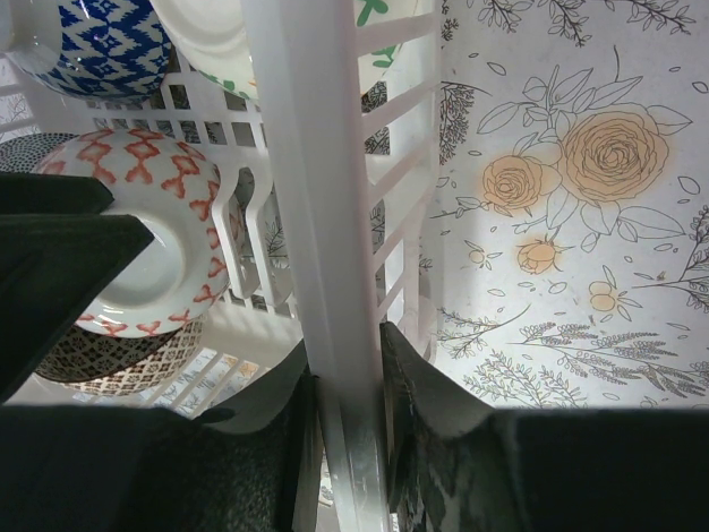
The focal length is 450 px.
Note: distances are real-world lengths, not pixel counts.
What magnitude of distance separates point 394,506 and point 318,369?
5.0 centimetres

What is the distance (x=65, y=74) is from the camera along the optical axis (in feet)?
0.731

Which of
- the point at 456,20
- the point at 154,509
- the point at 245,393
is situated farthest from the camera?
the point at 456,20

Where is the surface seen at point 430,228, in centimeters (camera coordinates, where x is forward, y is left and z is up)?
(23.9, -4.1, 2.0)

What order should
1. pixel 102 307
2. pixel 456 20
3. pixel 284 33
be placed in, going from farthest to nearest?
pixel 102 307 > pixel 456 20 > pixel 284 33

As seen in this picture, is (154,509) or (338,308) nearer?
(154,509)

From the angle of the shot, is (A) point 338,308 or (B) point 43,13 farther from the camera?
(B) point 43,13

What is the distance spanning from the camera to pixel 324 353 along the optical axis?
0.097 m

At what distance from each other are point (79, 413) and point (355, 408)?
76mm

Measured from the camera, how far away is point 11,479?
3.1 cm

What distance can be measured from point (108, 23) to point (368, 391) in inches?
8.44

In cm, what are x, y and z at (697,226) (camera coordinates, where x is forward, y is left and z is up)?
(18.2, -14.3, 1.6)

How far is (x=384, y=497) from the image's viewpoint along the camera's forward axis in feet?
0.391

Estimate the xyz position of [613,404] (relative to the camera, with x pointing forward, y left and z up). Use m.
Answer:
(0.245, -0.146, -0.078)

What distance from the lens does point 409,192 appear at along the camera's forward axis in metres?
0.210

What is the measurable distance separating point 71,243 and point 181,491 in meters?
0.139

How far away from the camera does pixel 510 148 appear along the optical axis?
7.87 inches

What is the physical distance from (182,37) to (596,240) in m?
0.196

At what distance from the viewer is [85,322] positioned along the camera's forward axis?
0.223 metres

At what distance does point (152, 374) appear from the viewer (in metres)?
0.270

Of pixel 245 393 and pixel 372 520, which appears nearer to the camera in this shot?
pixel 245 393

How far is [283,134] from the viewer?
0.075 metres

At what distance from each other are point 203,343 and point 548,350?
0.235 meters
